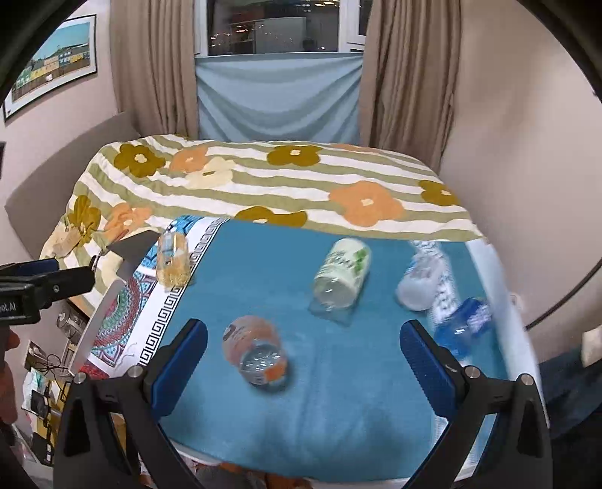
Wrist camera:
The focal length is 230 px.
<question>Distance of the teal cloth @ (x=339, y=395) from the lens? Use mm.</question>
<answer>243 millimeters</answer>
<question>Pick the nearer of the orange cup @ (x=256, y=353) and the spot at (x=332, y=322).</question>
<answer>the orange cup @ (x=256, y=353)</answer>
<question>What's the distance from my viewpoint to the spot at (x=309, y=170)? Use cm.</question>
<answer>95.5 centimeters</answer>
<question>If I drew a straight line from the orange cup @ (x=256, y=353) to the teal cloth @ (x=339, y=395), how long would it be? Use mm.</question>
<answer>116 millimeters</answer>
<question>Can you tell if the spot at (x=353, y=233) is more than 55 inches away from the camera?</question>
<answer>nope</answer>
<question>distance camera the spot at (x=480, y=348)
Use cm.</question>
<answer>26.5 centimeters</answer>
